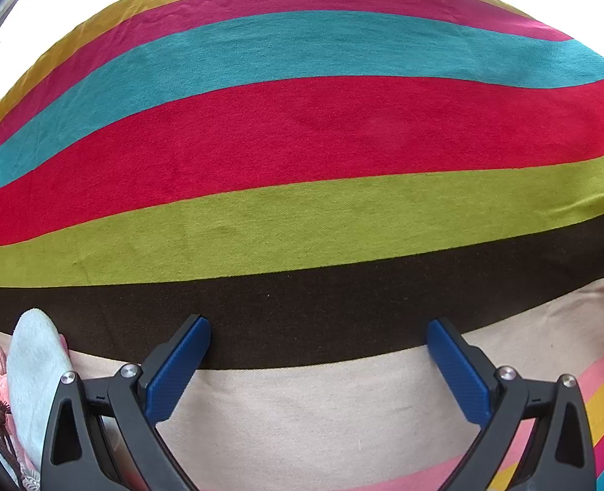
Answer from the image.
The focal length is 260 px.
viewer distance to the surface at (168, 194) ... 12.7 cm
range the surface at (138, 213) to the surface at (168, 194) ... 2.4 cm
the surface at (495, 428) camera depth ... 4.0 cm
